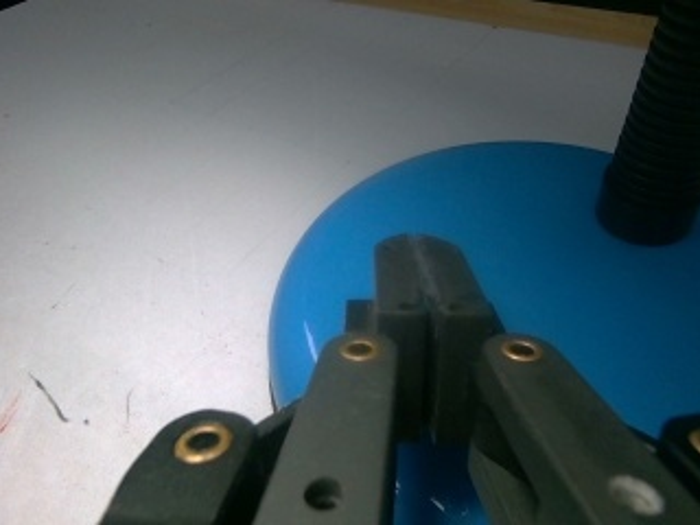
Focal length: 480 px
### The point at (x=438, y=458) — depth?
I'd estimate 8.1 centimetres.

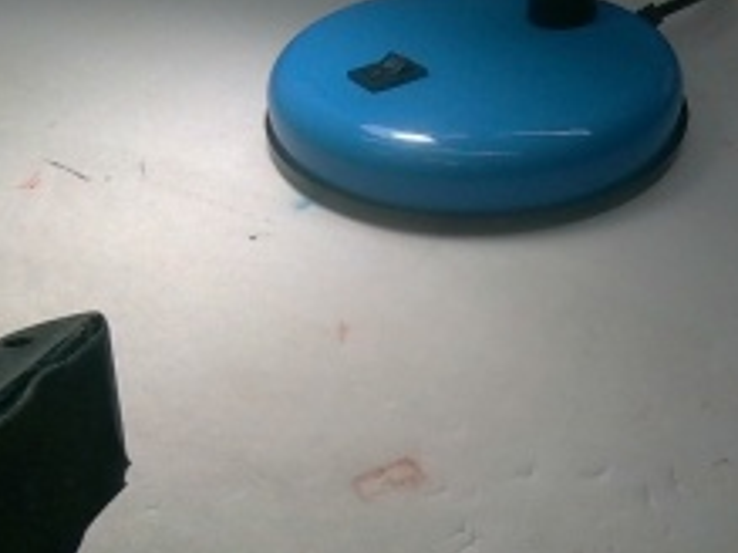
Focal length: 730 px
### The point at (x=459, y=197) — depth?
I'd estimate 20.2 centimetres.

